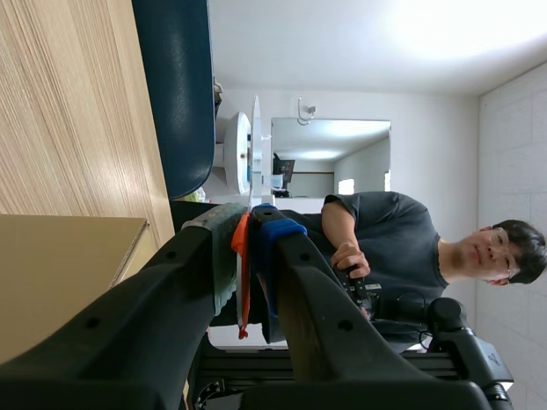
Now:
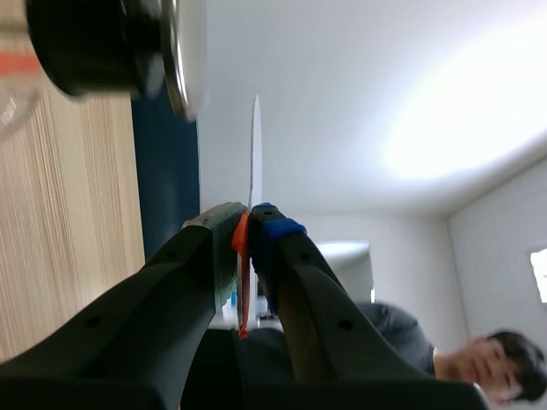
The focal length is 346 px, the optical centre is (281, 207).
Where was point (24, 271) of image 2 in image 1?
[17, 142]
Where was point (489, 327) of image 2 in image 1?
[501, 210]
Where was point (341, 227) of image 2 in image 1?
[362, 106]
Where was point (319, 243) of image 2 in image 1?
[338, 123]
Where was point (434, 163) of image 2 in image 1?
[477, 31]
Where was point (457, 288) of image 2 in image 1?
[476, 172]
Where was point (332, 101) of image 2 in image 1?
out of view
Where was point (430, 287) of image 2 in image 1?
[448, 171]
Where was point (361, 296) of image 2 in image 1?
[376, 177]
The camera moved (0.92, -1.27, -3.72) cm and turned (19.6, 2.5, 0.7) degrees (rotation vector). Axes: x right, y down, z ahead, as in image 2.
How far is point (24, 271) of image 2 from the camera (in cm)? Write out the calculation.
In image 1: (17, 142)
Lens distortion: small
Corrected for the turn = (17, 142) rotated by (-19.6, -2.5, -0.7) degrees = (-7, 265)
Shift in x = -7 − 24 = -31 px
Pixels from centre = -7 − 281 = -288 px
Depth = (focal length × move right − pixels from centre × move ahead) ÷ shift = (346 × 0.92 − (-288) × (-3.72)) ÷ (-31) = (318.32 − 1071.36) ÷ (-31) = -753.04 ÷ (-31) = 24.3 cm
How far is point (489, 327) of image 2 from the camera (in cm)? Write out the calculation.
In image 1: (501, 210)
Lens distortion: small
Corrected for the turn = (501, 210) rotated by (-19.6, -2.5, -0.7) degrees = (494, 329)
Shift in x = 494 − 489 = 5 px, too small to triangulate
Depth ≈ 236.0 cm
